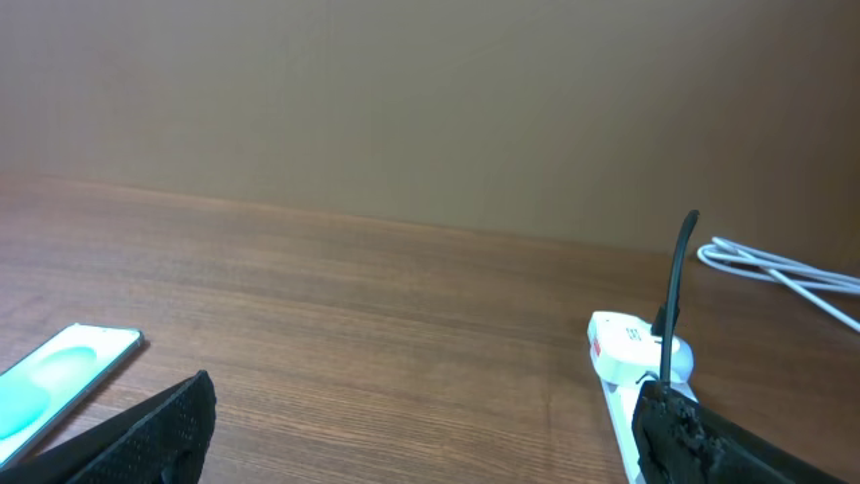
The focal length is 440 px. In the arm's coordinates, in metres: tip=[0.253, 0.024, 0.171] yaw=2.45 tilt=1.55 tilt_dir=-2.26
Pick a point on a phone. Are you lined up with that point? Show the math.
Phone: pixel (58, 374)
Where the gripper would land, going straight down: below the image
Gap right in the image ≈ -0.260 m
Gap up in the image ≈ 0.171 m
Image right, in the arm's axes = (cos(yaw), sin(yaw)) = (cos(2.45), sin(2.45)) = (-0.770, 0.638)
Image up, in the arm's axes = (-sin(yaw), cos(yaw)) = (-0.638, -0.770)
Move = gap right * image right + gap up * image up = -0.260 * (-0.770, 0.638) + 0.171 * (-0.638, -0.770) = (0.091, -0.298) m
New position = tip + move = (0.253, 0.024) + (0.091, -0.298) = (0.344, -0.274) m
Distance to move = sqrt(0.091^2 + (-0.298)^2) = 0.312 m
Lined up (within 0.02 m)? 0.312 >= 0.02, so no
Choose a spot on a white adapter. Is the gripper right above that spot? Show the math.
White adapter: pixel (625, 347)
Where the gripper would land, going straight down: below the image
Gap right in the image ≈ 0.161 m
Gap up in the image ≈ 0.190 m
Image right, in the arm's axes = (cos(yaw), sin(yaw)) = (cos(2.45), sin(2.45)) = (-0.770, 0.638)
Image up, in the arm's axes = (-sin(yaw), cos(yaw)) = (-0.638, -0.770)
Move = gap right * image right + gap up * image up = 0.161 * (-0.770, 0.638) + 0.190 * (-0.638, -0.770) = (-0.245, -0.044) m
New position = tip + move = (0.253, 0.024) + (-0.245, -0.044) = (0.008, -0.020) m
Distance to move = sqrt((-0.245)^2 + (-0.044)^2) = 0.249 m
Lined up (within 0.02 m)? 0.249 >= 0.02, so no
